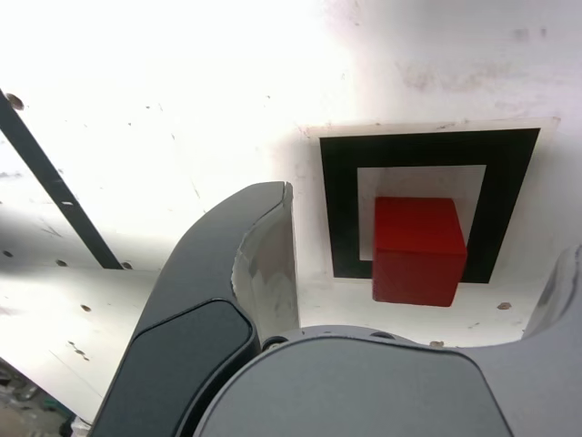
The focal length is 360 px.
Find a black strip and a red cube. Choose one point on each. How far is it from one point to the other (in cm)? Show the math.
Black strip: pixel (13, 127), depth ≈ 20.8 cm
Red cube: pixel (419, 245), depth ≈ 16.5 cm
Difference across the image ≈ 23.4 cm
Depth difference = 20.8 − 16.5 = 4.3 cm
Total distance = √(difference across the image² + depth difference²) = √(23.4² + 4.3²) = 23.8 cm
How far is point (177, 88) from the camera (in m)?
0.173
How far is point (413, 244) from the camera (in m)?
0.166
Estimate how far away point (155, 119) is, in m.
0.187
